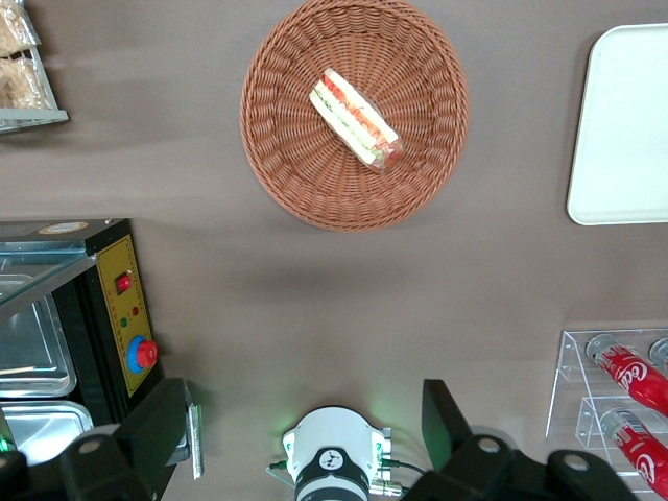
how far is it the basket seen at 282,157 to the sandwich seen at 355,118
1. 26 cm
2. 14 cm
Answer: 2
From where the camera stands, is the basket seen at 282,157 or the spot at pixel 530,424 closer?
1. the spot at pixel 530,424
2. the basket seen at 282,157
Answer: 2
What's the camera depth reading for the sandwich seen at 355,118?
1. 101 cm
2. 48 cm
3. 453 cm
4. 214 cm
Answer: 2
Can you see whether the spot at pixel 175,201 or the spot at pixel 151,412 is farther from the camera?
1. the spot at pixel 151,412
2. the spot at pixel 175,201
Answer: 2
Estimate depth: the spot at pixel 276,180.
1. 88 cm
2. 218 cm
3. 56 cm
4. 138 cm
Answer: 3
